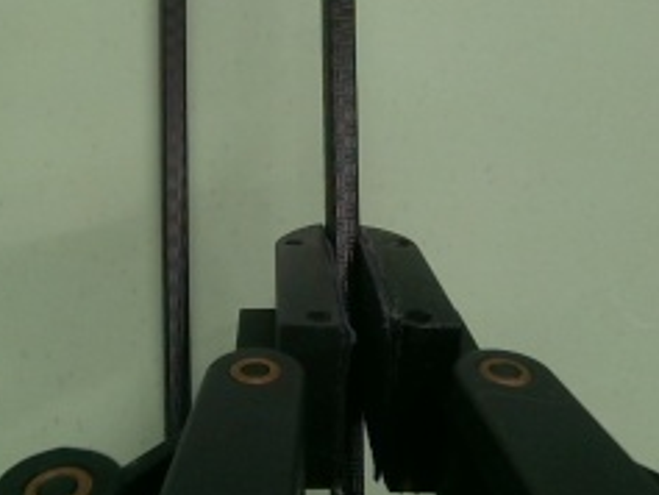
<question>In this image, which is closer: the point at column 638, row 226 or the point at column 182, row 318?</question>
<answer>The point at column 182, row 318.</answer>
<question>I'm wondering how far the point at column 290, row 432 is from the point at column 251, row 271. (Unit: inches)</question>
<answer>2.7 inches.</answer>
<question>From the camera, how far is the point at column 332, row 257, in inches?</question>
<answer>3.9 inches.</answer>
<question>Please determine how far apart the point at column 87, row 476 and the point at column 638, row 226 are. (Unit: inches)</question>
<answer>6.8 inches.</answer>
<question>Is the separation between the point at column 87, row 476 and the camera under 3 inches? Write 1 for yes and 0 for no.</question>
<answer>1</answer>
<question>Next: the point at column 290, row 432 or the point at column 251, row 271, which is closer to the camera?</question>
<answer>The point at column 290, row 432.</answer>
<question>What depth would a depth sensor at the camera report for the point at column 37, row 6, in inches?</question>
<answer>4.8 inches.</answer>
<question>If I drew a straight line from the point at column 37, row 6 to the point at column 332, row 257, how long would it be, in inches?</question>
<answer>3.3 inches.</answer>
